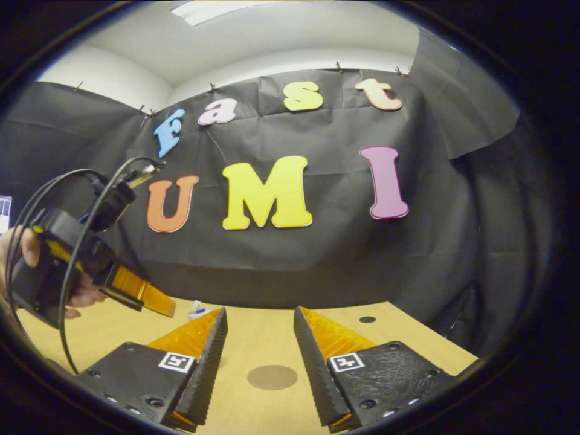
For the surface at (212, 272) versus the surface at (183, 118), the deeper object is the surface at (183, 118).
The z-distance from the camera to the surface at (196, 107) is 97.4 centimetres.
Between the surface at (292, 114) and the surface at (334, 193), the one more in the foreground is the surface at (334, 193).
